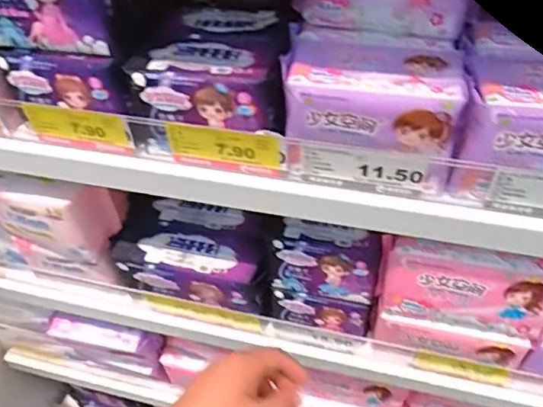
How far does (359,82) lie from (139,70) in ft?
0.525

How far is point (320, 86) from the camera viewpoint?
32.4cm

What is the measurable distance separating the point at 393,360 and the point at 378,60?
33.9 cm

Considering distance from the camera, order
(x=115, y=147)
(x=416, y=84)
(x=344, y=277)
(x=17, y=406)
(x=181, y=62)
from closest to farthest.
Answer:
(x=416, y=84)
(x=181, y=62)
(x=115, y=147)
(x=344, y=277)
(x=17, y=406)

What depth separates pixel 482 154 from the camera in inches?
13.07

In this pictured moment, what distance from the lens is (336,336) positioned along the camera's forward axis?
1.771ft

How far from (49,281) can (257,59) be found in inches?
17.12

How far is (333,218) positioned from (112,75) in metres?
0.205

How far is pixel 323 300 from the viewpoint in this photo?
50.7 centimetres

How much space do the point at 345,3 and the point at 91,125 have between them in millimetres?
222

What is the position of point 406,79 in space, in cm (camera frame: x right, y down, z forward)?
(8.8, -8.0, 32.2)

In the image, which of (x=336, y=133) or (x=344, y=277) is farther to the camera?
(x=344, y=277)

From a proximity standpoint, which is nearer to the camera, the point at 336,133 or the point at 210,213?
the point at 336,133

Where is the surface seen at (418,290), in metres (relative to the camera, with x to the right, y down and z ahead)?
(0.132, 0.078, 0.445)

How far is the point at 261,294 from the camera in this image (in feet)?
1.801

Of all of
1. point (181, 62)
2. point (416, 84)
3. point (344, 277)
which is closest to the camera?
point (416, 84)

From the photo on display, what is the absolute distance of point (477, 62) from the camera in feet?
1.114

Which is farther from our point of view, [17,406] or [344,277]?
[17,406]

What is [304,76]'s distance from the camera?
0.330 metres

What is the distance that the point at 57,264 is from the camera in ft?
1.929

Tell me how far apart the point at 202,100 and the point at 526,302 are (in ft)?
1.034

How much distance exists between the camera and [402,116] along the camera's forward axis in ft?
1.048

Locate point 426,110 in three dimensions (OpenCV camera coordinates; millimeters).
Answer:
(97, -59, 312)
